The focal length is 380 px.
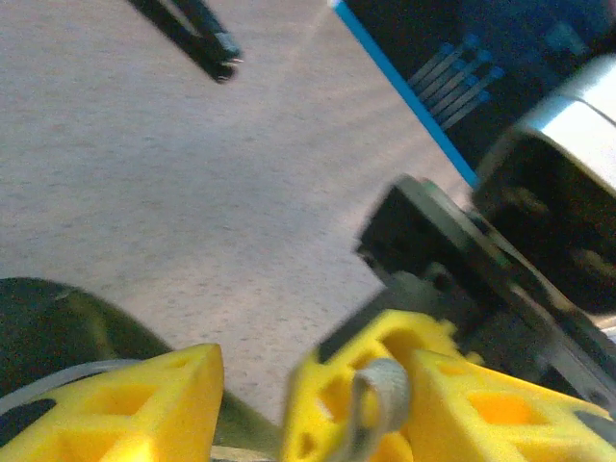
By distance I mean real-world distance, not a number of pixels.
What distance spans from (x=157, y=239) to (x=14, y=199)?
9.5 cm

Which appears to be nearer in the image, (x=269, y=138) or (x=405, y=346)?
(x=405, y=346)

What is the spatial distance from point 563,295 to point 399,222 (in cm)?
5.2

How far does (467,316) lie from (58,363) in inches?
8.10

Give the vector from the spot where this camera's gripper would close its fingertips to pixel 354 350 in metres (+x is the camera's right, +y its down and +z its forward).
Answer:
(0.012, -0.001, 0.012)

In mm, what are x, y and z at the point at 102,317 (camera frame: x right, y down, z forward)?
(-125, 53, 226)

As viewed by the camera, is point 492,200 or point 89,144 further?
point 89,144

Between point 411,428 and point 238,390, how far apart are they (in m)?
0.218

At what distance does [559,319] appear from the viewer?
0.116m

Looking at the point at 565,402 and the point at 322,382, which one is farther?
the point at 322,382

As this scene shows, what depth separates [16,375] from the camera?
7.31 inches

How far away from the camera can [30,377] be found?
7.43 inches

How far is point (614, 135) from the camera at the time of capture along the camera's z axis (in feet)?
0.201

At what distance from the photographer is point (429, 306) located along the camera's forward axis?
0.362 feet

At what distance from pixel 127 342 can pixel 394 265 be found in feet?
0.574

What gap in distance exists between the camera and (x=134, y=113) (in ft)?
1.106

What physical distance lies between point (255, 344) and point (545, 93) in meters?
0.639

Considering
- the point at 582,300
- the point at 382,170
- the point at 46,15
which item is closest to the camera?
the point at 582,300

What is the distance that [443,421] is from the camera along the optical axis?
6.7cm

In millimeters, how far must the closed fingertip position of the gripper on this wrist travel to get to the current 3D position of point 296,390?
15

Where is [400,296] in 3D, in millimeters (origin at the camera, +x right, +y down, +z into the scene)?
(27, 20, 110)

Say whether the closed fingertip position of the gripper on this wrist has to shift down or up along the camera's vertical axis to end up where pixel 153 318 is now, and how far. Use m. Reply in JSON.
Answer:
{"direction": "down", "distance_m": 0.028}

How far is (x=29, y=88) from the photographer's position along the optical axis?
291 mm

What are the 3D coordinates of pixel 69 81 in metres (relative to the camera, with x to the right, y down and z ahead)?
(-0.202, -0.126, 0.314)

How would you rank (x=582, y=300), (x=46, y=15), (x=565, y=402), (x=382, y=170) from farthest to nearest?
1. (x=382, y=170)
2. (x=46, y=15)
3. (x=582, y=300)
4. (x=565, y=402)

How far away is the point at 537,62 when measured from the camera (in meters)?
0.619

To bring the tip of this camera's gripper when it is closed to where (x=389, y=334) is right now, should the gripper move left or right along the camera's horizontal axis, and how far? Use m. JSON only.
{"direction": "right", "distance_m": 0.022}
